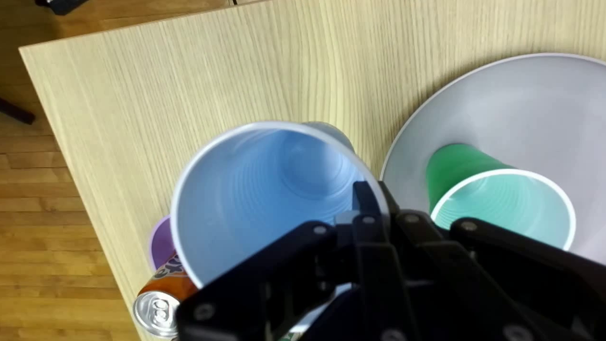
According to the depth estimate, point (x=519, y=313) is 7.5cm from the camera.
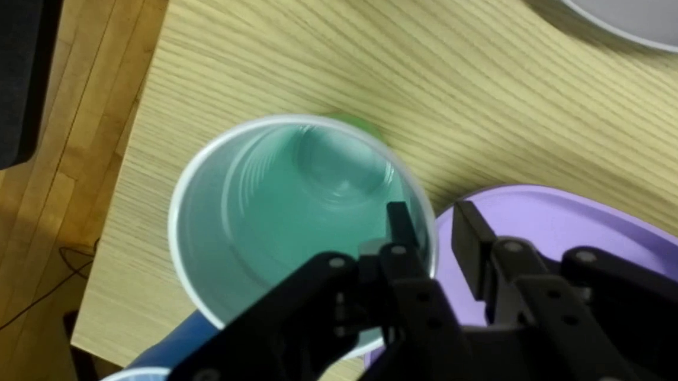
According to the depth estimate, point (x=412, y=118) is 24.5cm from the camera.
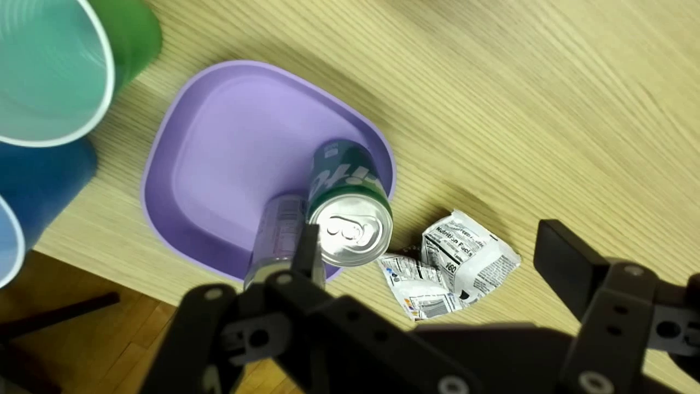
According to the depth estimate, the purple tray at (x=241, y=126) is 32.4cm from the camera.
